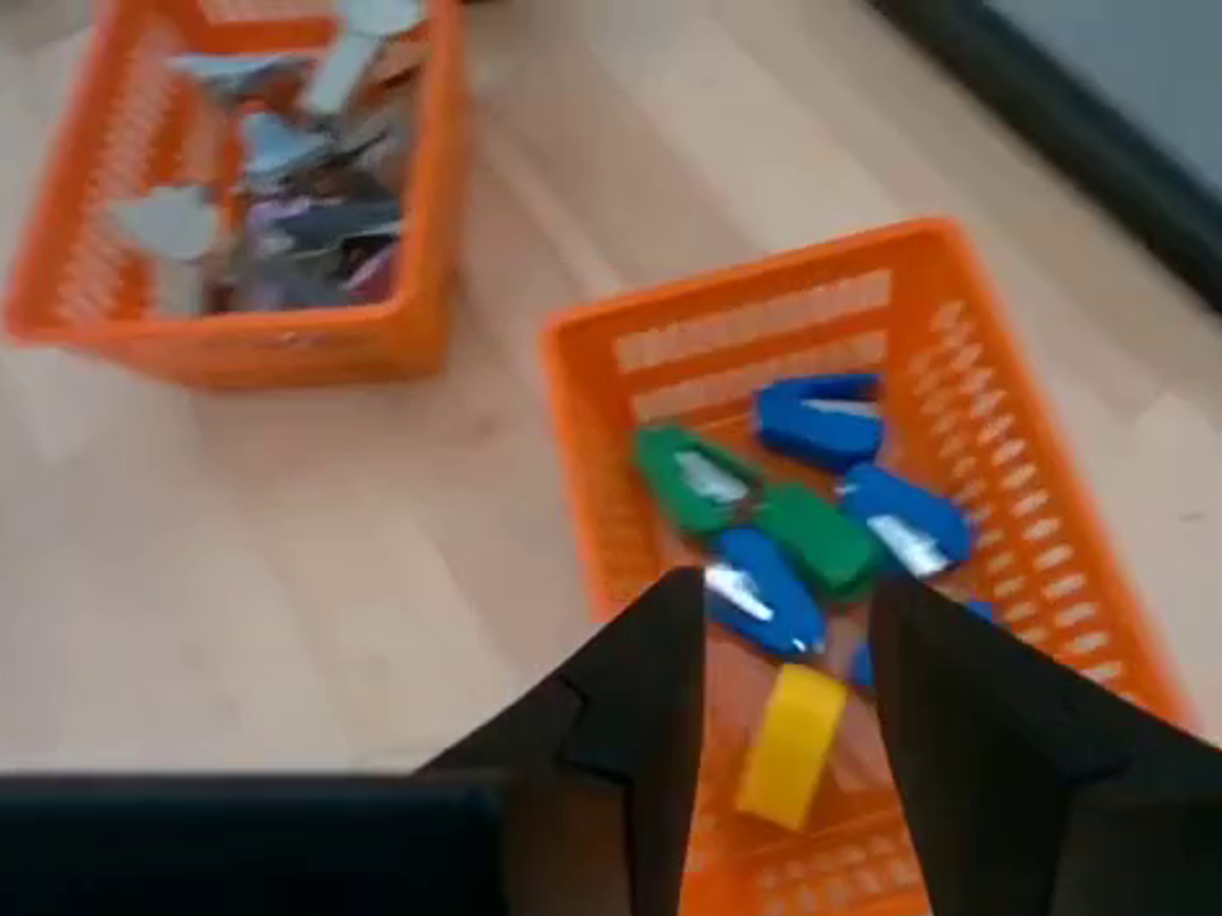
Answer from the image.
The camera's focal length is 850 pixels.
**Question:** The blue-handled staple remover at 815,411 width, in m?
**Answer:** 0.034 meters.

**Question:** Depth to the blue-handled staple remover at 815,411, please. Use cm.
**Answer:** 23.9 centimeters.

